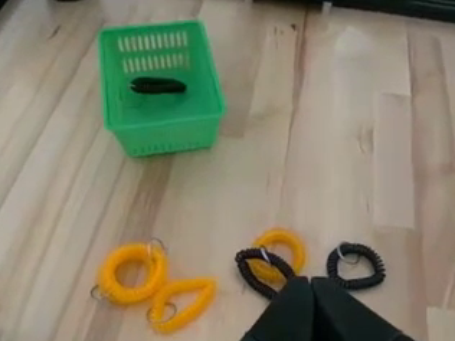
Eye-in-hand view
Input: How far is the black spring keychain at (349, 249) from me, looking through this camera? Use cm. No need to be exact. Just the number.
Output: 43
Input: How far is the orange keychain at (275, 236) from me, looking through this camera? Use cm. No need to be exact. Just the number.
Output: 43
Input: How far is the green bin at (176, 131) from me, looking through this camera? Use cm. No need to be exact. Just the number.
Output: 45
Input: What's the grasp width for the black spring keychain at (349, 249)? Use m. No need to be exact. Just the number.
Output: 0.05
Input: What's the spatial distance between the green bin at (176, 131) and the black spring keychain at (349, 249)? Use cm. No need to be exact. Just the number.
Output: 20
